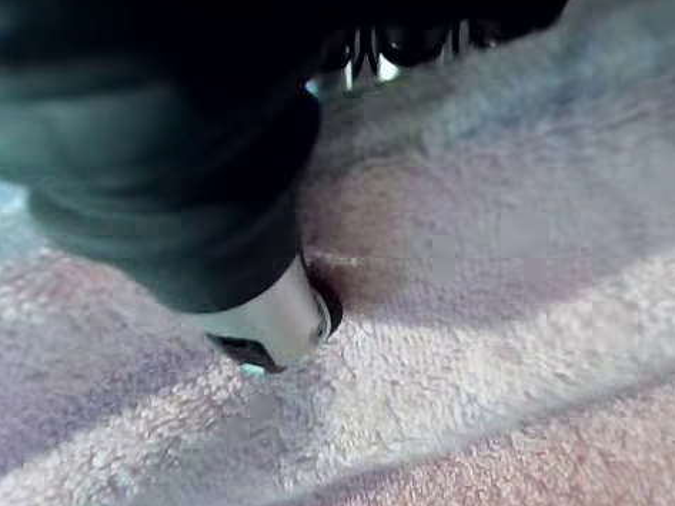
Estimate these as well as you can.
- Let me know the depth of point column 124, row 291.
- 0.105 meters
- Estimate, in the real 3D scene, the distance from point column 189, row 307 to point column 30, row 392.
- 0.061 meters
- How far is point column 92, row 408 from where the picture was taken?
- 0.107 meters
